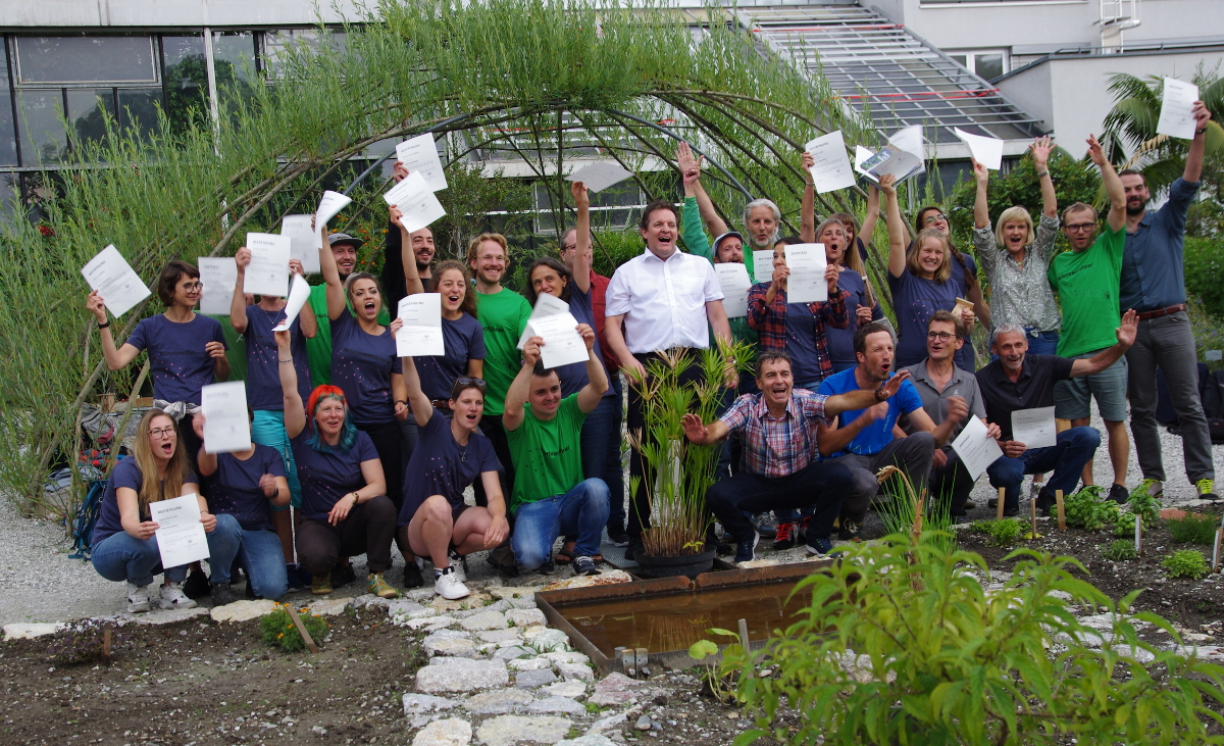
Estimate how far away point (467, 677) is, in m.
3.941
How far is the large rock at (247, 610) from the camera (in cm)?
507.8
